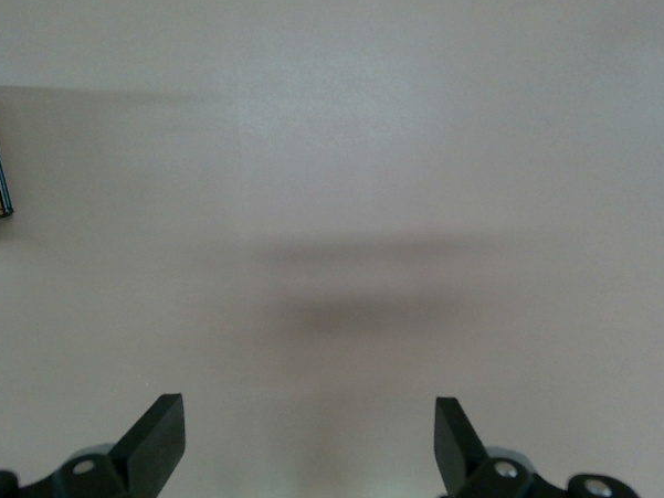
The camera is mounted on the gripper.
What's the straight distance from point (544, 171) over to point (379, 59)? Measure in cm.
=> 24.2
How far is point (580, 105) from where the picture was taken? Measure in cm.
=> 50.1
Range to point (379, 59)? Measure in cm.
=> 49.7
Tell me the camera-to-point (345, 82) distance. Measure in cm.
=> 50.3
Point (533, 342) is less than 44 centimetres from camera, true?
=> no
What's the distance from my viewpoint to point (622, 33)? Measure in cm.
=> 48.4
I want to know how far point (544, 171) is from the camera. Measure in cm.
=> 51.8
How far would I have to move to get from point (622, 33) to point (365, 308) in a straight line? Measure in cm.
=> 44.6
